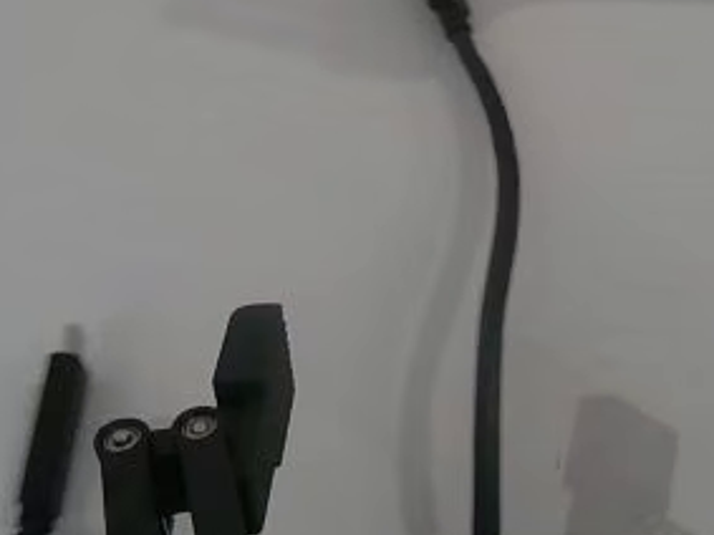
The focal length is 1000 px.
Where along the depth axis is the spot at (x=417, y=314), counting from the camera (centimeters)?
22.6 cm.
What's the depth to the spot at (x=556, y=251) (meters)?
0.224 m.
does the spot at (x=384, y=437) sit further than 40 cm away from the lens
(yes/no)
No.
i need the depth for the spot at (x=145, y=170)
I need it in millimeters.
261 mm.
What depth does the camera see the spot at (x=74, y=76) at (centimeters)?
28.1 cm.
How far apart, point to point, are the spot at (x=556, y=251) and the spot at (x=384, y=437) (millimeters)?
57 mm.
